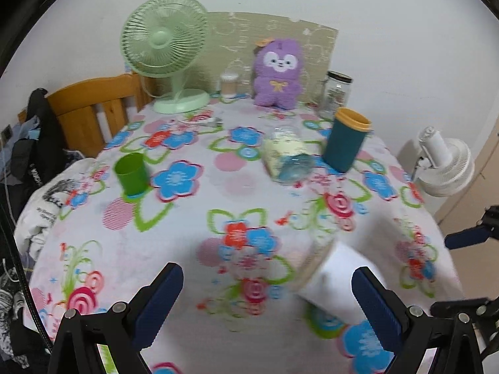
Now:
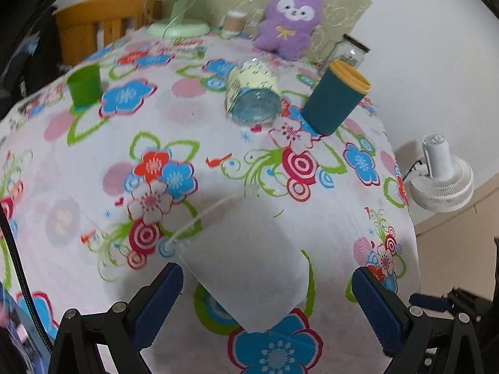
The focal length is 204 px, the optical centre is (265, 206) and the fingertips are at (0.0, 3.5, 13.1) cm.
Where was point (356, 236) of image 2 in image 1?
[395, 242]
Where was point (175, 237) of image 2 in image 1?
[279, 283]
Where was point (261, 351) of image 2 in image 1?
[359, 341]
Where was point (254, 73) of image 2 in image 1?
[288, 142]
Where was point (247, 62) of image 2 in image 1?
[276, 132]
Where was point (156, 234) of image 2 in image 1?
[262, 285]
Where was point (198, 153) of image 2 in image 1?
[267, 217]
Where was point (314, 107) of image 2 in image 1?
[332, 152]
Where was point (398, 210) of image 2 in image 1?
[417, 210]
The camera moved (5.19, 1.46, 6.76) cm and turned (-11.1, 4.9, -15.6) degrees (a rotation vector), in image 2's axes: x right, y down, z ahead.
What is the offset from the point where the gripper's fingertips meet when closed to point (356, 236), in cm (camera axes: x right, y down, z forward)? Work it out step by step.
Match in image 1: (395, 242)
Lens distortion: too large to triangulate
Depth by eye ≈ 22.1 cm
Right of the camera ≈ 10.7 cm
Down from the camera ≈ 3.5 cm
From the fingertips = (right, down, depth) − fingertips = (10.7, 3.5, 22.1) − (0.0, 3.5, 13.1) = (10.7, 0.0, 9.0) cm
Between the fingers? no
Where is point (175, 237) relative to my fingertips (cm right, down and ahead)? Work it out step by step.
Match in image 1: (279, 283)
Lens distortion: too large to triangulate
Depth by eye ≈ 15.2 cm
Right of the camera ≈ -7.4 cm
Down from the camera ≈ 2.5 cm
From the fingertips = (right, down, depth) − fingertips = (-7.4, 2.5, 15.2) − (0.0, 3.5, 13.1) = (-7.4, -1.0, 2.1) cm
Between the fingers? no
